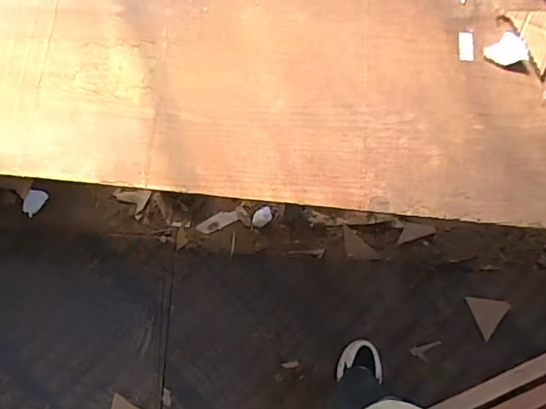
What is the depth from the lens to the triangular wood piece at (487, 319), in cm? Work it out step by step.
Opposite edges: (467, 305), (510, 305)
Real size across the view ≈ 10.9 cm
Size in the image = 510 - 467 = 43 px
Focal length ≈ 530 px
Distance = focal length · real size / size in the image = 530 · 10.9 / 43 = 134.3 cm
